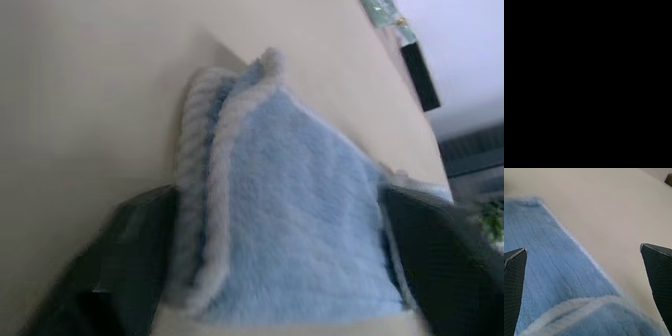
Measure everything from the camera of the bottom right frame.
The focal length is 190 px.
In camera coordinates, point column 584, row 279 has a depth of 184 mm.
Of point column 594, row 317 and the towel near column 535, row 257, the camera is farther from the towel near column 535, row 257.
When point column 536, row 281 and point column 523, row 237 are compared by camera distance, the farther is point column 523, row 237.
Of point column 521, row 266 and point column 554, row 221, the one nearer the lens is point column 521, row 266.
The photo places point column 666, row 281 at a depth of 83 mm.
